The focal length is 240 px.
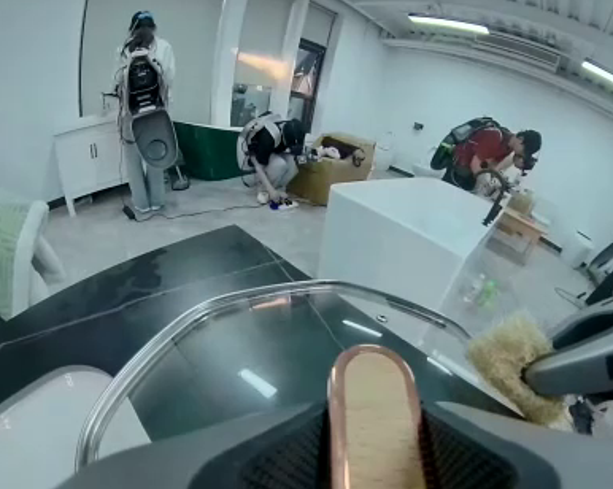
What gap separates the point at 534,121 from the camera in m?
2.48

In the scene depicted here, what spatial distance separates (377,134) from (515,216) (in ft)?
10.51

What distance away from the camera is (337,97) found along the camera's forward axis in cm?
389.2

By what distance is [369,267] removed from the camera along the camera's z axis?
1.10 meters

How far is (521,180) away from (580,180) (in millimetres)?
960

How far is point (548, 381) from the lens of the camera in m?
0.08

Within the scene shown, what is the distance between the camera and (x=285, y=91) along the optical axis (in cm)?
351.5

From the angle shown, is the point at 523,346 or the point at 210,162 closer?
the point at 523,346

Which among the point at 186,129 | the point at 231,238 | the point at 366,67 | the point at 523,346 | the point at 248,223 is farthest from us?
the point at 366,67

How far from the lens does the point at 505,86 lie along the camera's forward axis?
8.704ft

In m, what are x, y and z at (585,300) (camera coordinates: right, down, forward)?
(3.049, 0.504, 1.465)

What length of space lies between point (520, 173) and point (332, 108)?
10.627 ft

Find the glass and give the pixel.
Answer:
[235,358]

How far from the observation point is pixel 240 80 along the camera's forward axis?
3.05 meters

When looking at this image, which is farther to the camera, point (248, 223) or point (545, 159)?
point (545, 159)

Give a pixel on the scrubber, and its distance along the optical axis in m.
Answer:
(510, 358), 0.108 m

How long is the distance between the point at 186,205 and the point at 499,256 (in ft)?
10.49

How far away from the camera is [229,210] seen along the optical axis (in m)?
2.17

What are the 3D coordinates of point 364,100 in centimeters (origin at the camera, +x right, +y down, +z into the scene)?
(95.0, -274.2, 420.0)
